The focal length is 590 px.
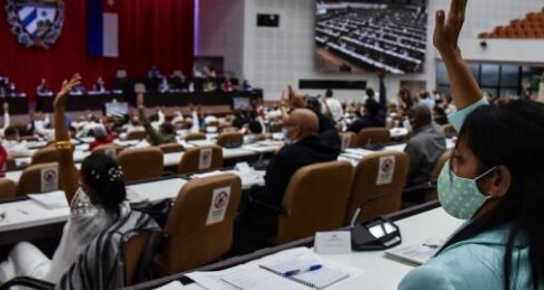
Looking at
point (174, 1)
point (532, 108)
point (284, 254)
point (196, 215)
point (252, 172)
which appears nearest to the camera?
point (532, 108)

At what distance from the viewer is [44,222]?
2995mm

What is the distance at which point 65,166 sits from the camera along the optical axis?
2990 millimetres

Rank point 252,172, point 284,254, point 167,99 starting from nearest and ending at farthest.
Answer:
point 284,254 < point 252,172 < point 167,99

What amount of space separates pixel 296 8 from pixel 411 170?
43.5 feet

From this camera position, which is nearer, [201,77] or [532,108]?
[532,108]

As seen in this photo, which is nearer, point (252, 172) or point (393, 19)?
point (252, 172)

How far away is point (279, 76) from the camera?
57.1ft

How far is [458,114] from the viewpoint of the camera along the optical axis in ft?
5.97

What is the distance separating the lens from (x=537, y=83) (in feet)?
60.0

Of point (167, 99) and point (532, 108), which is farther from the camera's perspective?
point (167, 99)

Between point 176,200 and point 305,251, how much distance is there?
855 mm

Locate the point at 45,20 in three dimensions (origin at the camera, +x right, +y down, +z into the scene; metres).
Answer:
(-6.08, -3.35, 16.09)

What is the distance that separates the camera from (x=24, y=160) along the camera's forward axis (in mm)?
5860

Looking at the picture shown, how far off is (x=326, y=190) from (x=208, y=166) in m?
1.82

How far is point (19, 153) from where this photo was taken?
637 cm

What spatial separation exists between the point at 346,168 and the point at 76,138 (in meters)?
5.41

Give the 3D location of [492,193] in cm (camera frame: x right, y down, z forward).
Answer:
(49, 11, 129)

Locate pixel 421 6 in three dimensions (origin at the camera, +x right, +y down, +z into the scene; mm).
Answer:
(4617, -4305, 18077)

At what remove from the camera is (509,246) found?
1.17m

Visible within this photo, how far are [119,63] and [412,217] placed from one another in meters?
16.0

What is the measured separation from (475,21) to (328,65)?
551 cm

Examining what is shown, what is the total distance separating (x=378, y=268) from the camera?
80.5 inches
